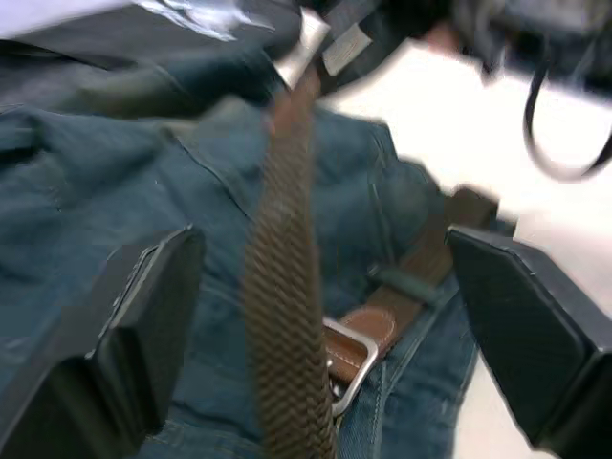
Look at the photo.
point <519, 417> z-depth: 2.8 inches
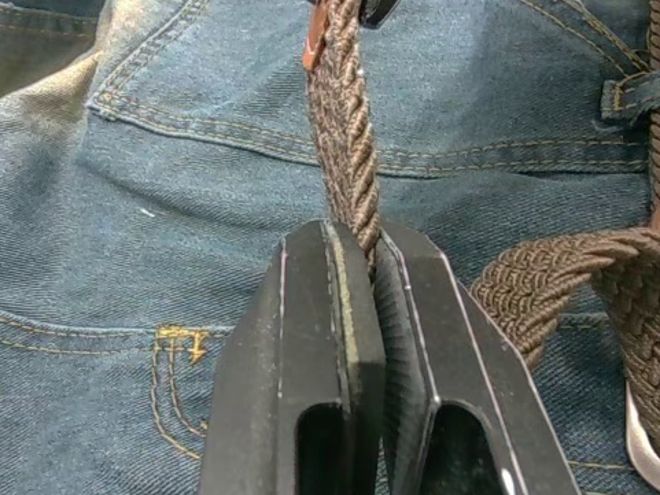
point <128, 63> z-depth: 8.1 inches
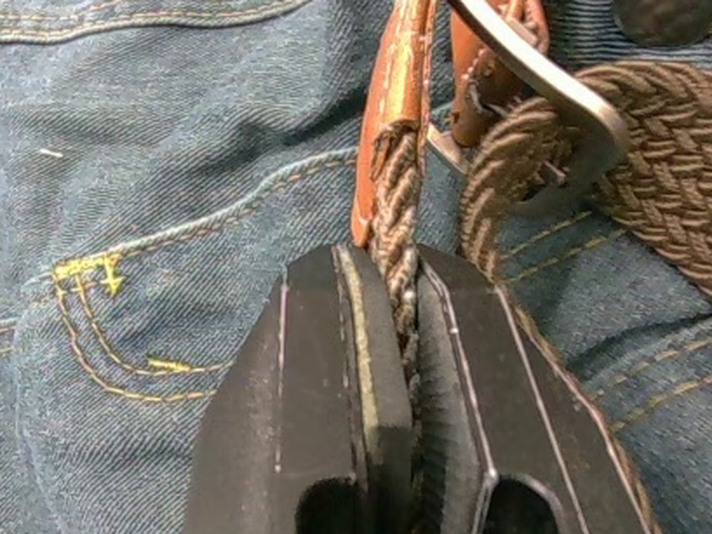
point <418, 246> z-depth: 3.4 inches
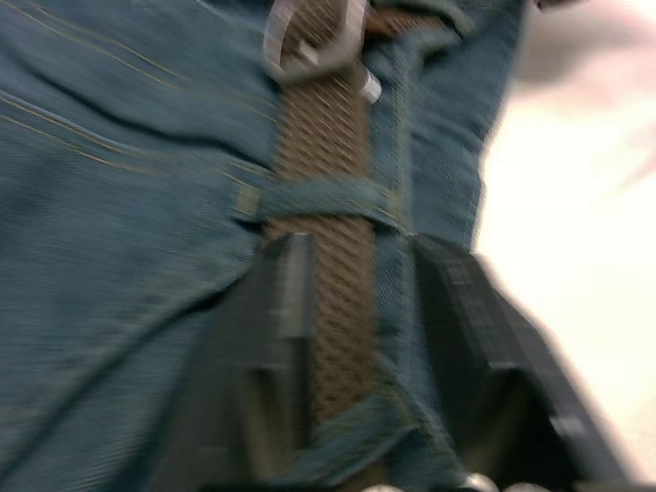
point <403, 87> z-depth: 6.9 inches
